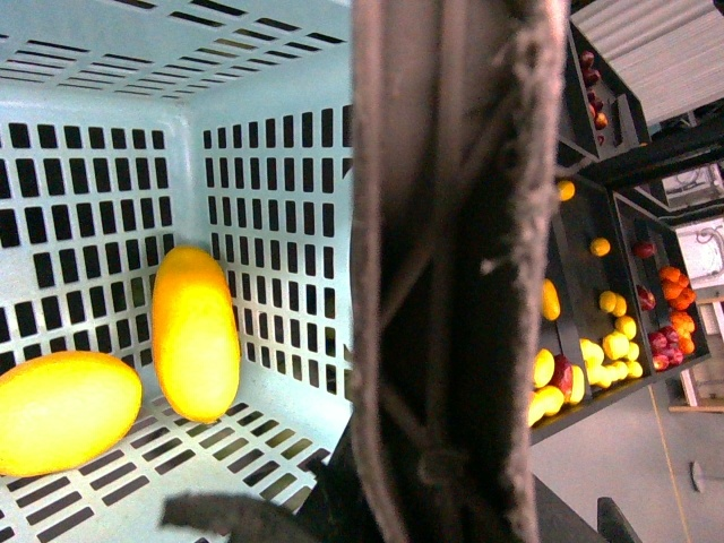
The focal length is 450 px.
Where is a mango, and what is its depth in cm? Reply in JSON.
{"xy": [195, 333], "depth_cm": 27.5}
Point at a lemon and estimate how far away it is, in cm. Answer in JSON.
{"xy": [62, 411], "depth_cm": 23.4}
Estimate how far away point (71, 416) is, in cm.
23.7
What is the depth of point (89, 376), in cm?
24.5
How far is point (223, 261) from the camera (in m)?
0.321
